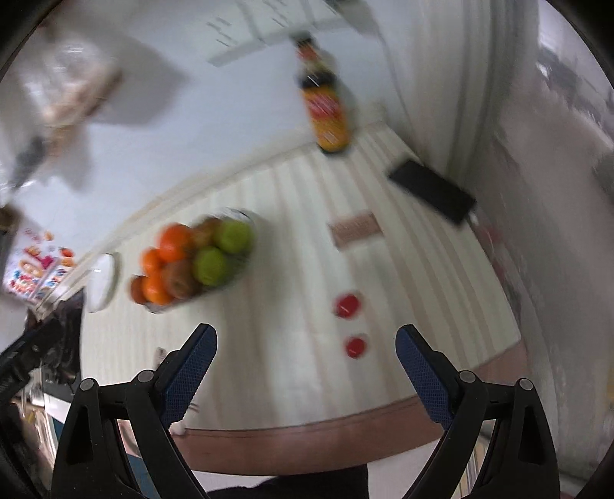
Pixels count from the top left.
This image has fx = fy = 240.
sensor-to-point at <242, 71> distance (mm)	292
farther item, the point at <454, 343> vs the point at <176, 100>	point at <176, 100>
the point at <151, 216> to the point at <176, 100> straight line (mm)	306
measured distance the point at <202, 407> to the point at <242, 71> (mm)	549
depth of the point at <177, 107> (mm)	311
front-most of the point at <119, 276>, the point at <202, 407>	point at <202, 407>
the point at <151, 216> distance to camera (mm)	497
